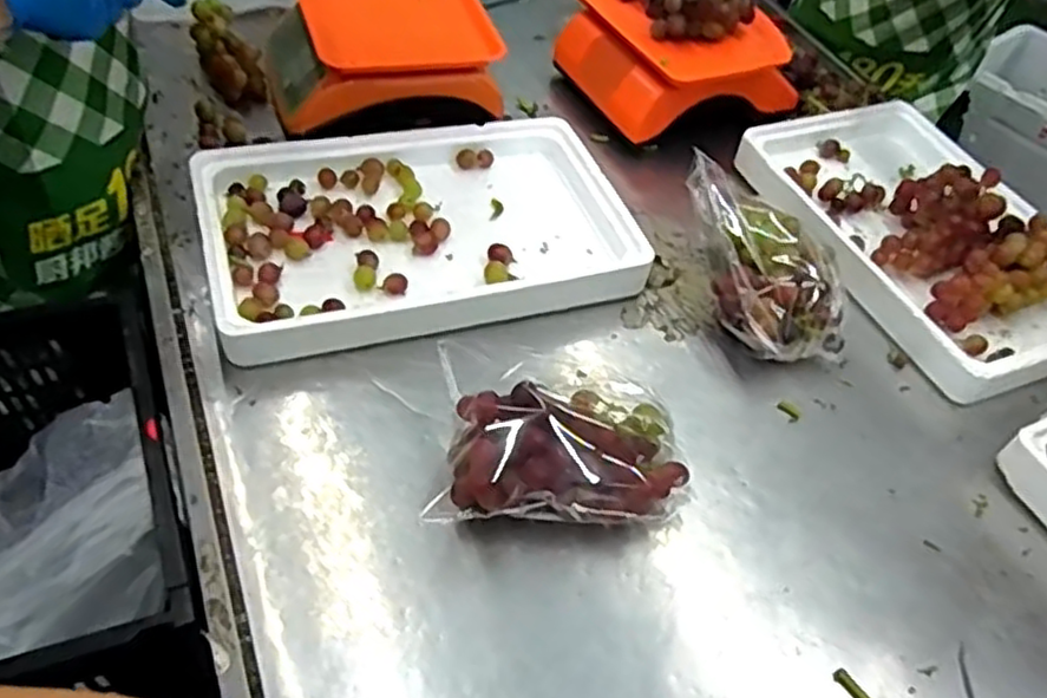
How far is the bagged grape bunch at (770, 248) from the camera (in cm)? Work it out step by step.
Edges: (714, 162), (757, 357)
Physical size ≈ 22.1 cm
Apparent size = sqrt((757 - 714)^2 + (357 - 162)^2) = 200 px
Focal length ≈ 780 px
Depth = focal length * physical size / apparent size = 780 * 22.1 / 200 = 86.2 cm
